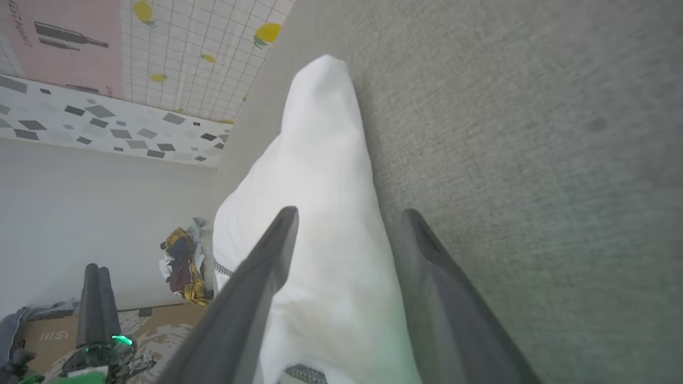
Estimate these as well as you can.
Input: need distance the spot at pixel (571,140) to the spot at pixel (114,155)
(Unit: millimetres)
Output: 1975
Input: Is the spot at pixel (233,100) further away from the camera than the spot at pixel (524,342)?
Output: Yep
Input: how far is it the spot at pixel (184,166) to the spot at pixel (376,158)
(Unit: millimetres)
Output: 1845
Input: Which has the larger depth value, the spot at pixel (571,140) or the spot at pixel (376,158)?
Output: spot at pixel (376,158)
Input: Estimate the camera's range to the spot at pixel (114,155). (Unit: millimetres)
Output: 1476
